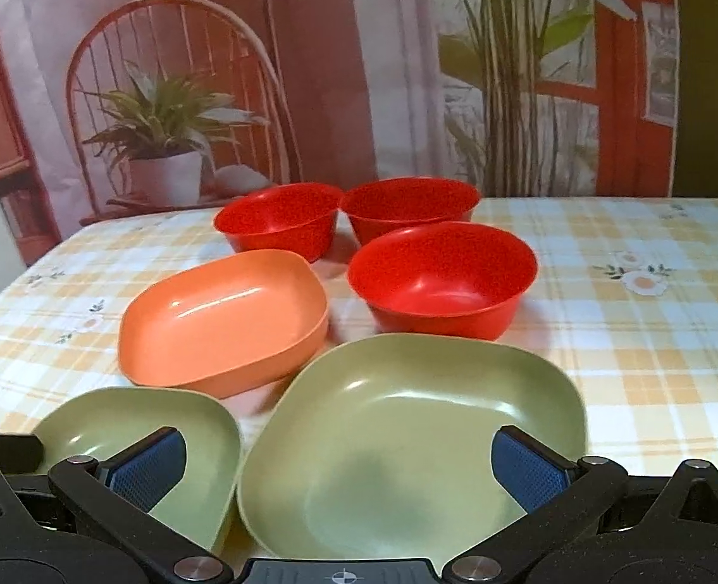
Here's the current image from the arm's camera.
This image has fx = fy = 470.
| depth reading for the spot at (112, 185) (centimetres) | 74 |
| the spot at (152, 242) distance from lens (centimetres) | 54 |
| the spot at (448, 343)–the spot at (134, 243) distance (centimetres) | 45 |
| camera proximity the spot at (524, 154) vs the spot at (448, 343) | spot at (448, 343) |
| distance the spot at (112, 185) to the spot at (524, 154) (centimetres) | 67 |
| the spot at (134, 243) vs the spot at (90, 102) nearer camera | spot at (134, 243) |
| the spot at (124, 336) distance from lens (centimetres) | 31 |
